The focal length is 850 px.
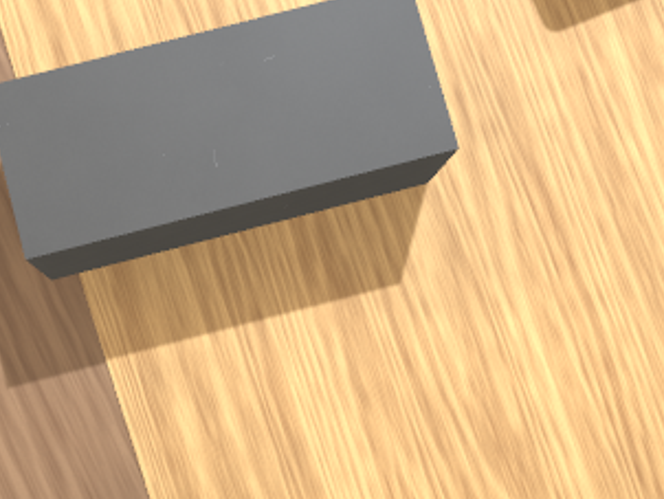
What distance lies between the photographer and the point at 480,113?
0.780 feet

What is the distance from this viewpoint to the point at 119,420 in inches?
8.29

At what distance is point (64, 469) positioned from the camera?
0.677 feet

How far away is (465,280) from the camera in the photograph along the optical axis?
0.229 m

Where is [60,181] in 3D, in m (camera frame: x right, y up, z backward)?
(-0.062, 0.016, -0.190)

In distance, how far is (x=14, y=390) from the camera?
209mm

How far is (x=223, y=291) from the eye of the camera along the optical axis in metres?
0.220

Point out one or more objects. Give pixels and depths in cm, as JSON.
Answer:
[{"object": "block", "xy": [220, 130], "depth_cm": 19.7}]

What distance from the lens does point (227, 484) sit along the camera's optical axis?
0.210m

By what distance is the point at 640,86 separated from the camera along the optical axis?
0.803ft
